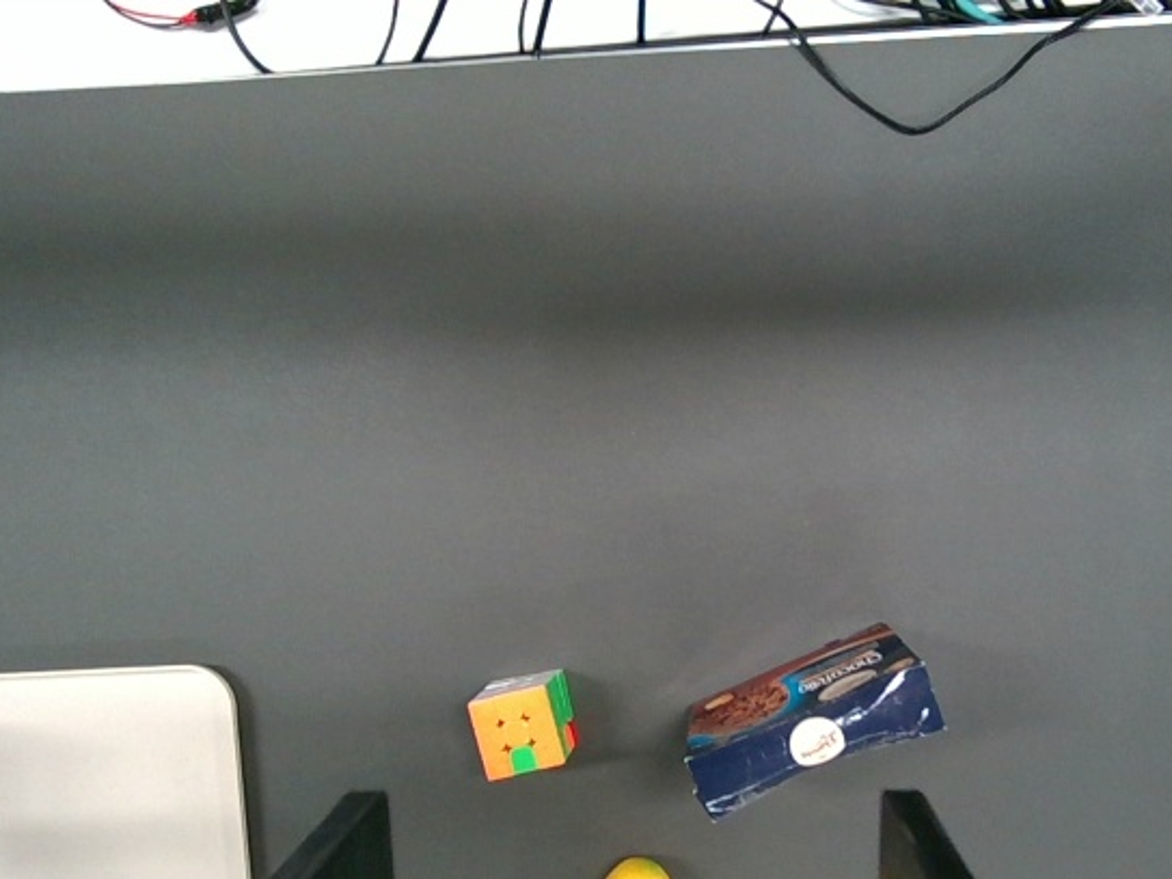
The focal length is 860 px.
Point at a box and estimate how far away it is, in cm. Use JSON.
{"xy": [857, 692], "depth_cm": 51.8}
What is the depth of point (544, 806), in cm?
63.6
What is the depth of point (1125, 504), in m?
0.615
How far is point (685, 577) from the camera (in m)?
0.626
